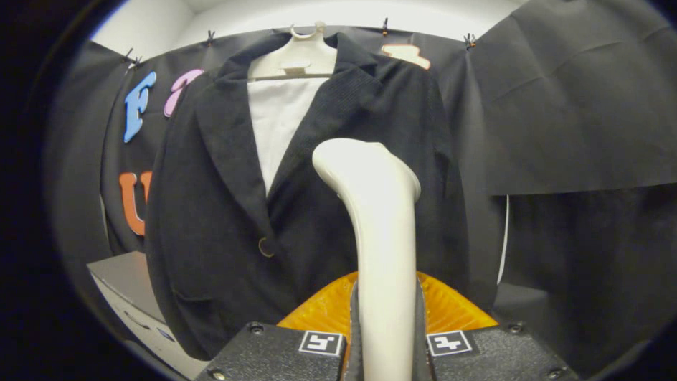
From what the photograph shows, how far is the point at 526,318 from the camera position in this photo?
459 mm

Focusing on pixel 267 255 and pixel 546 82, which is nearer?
pixel 267 255

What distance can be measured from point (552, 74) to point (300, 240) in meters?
0.712

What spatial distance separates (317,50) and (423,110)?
0.193 meters

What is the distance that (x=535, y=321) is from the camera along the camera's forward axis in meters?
0.419

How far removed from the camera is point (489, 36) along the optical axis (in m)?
0.530

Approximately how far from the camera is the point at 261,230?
0.215 m

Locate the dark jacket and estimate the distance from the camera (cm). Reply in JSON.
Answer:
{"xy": [298, 205], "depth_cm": 22.5}

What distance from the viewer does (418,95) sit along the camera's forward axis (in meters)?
0.251

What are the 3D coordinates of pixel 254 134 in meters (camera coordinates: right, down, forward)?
(-0.100, -0.070, 0.247)

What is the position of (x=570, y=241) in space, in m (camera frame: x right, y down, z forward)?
(0.600, 0.177, 0.362)

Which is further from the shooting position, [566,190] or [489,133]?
[489,133]

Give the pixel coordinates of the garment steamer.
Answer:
(378,241)

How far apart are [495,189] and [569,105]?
0.384m

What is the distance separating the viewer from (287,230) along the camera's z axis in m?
0.221

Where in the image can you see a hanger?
(298,58)

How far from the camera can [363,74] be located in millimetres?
234

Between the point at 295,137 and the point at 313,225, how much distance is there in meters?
0.101

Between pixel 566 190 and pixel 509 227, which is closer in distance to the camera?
pixel 566 190

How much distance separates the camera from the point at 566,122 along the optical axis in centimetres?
31.8
